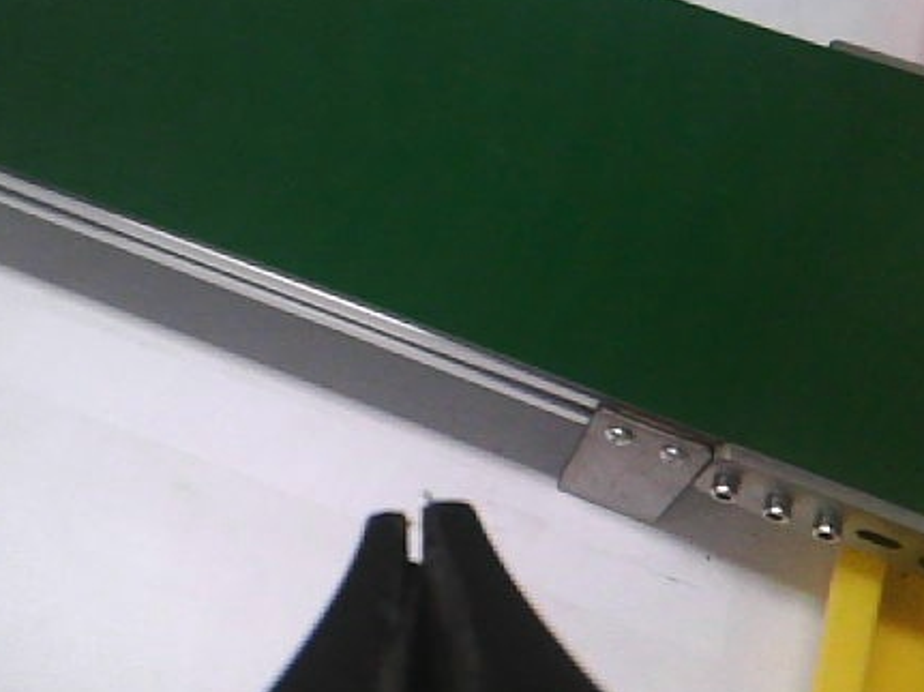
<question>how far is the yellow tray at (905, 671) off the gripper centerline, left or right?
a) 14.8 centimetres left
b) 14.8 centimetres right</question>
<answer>b)</answer>
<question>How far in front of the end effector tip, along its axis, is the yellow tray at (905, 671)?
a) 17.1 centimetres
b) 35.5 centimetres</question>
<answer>a)</answer>
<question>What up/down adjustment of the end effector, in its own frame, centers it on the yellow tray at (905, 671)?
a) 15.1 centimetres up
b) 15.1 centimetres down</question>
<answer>b)</answer>
